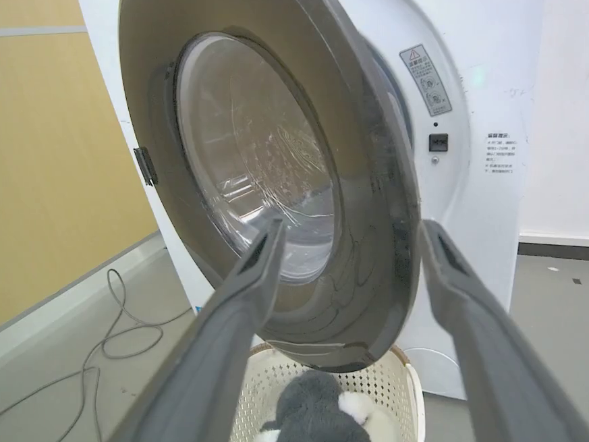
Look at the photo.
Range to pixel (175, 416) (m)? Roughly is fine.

0.06 meters

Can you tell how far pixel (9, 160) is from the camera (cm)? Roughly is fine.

92 centimeters

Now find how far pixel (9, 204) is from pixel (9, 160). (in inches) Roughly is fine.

4 inches

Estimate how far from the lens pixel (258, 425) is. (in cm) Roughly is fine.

57 centimeters

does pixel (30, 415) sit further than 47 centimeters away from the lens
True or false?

true

